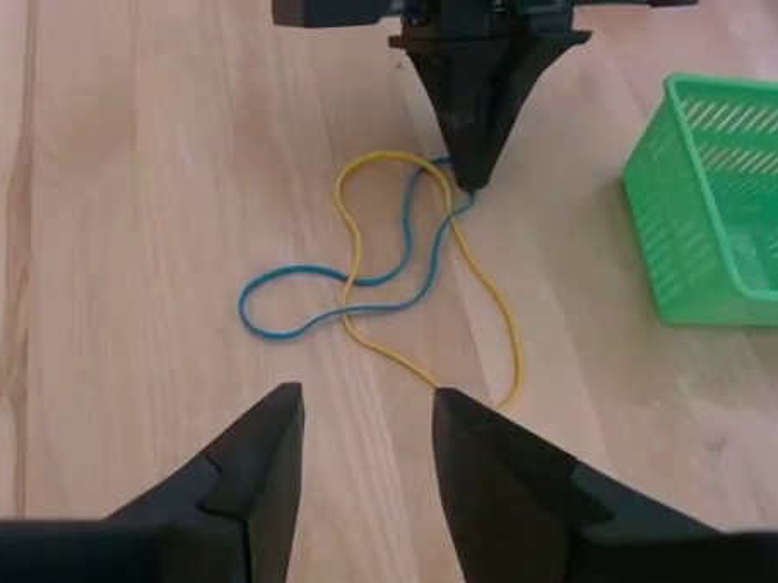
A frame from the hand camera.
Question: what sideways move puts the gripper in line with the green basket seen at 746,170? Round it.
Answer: Right 22 centimetres

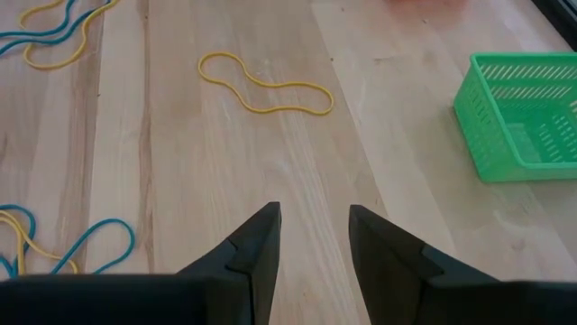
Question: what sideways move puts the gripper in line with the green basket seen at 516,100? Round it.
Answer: Right 22 centimetres

